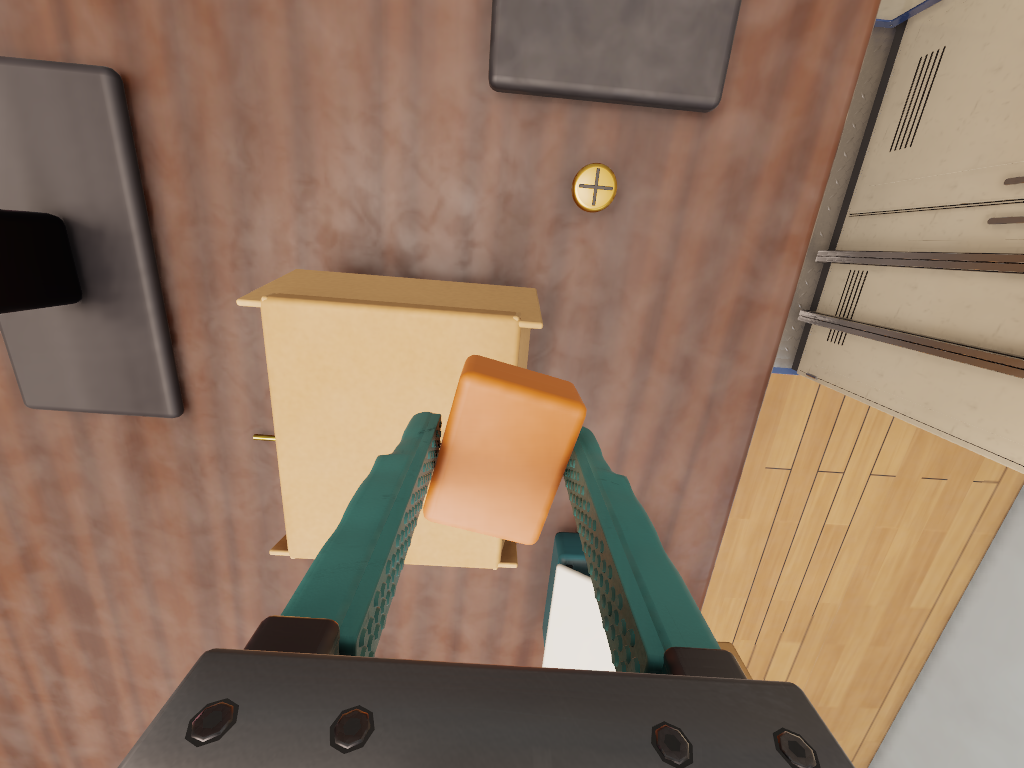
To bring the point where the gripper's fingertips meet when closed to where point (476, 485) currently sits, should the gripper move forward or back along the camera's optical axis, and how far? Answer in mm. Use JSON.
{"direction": "back", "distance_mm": 22}

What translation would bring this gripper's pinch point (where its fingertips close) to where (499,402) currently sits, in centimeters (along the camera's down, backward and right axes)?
(-1.6, 3.1, 0.0)

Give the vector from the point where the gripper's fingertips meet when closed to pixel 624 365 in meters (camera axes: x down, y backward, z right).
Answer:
(-0.042, -0.277, 0.126)

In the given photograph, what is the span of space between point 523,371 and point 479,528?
60mm

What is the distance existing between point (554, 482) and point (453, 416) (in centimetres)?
4.3

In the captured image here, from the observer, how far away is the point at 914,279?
0.762m

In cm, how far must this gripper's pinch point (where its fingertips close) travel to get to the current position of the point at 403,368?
15.1

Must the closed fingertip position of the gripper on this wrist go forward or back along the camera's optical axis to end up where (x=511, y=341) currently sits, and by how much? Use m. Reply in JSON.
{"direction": "forward", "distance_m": 0.122}

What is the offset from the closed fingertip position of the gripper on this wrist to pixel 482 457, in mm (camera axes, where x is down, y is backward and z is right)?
(3, 25, -6)

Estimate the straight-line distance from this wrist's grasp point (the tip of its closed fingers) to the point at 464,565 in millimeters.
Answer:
230

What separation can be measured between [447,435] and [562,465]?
0.041 m

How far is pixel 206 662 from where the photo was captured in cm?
5.1

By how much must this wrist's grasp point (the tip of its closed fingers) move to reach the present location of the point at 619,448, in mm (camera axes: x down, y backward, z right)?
(53, -309, 128)

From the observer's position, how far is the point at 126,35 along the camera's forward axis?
0.345 metres

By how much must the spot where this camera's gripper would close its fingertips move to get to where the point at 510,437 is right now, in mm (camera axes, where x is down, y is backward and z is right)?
(-4, 27, 4)

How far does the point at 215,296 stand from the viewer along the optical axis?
1.361 feet

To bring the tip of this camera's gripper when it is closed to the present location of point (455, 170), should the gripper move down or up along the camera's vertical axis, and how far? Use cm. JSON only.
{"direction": "up", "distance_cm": 22.0}

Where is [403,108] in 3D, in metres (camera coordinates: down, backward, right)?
(-0.244, -0.365, -0.096)

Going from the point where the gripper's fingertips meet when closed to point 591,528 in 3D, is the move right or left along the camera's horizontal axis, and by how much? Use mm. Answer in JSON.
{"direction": "right", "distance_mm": 25}

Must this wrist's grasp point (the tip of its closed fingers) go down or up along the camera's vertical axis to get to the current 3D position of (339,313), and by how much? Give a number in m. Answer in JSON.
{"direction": "up", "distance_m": 0.070}
